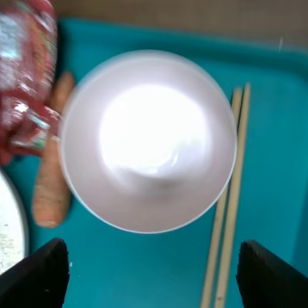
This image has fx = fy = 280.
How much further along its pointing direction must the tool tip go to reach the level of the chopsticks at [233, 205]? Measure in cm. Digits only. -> 11.5
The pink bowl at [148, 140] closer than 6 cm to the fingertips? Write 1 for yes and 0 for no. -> 0
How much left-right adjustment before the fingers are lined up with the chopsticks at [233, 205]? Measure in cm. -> right by 6.5
